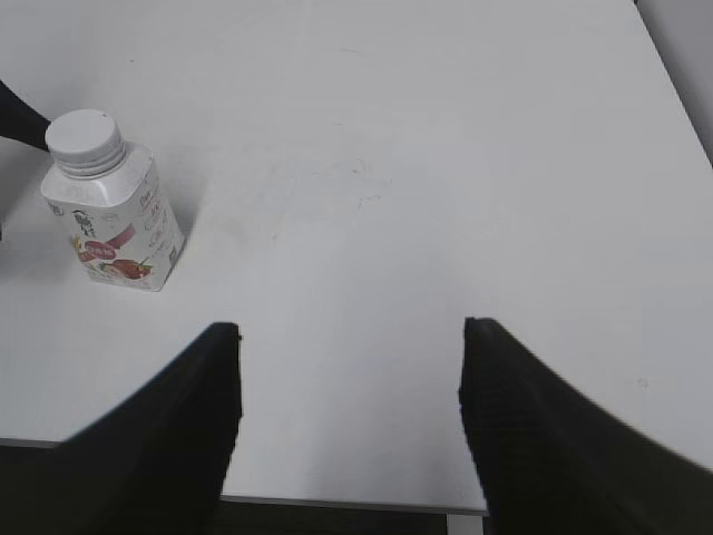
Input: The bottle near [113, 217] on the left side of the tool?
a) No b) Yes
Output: b
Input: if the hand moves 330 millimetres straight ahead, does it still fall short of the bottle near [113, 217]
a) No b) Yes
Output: a
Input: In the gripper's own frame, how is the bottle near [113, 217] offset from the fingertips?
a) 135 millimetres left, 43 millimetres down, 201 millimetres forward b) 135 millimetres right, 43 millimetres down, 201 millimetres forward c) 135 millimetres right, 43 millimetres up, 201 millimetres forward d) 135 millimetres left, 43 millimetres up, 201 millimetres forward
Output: a
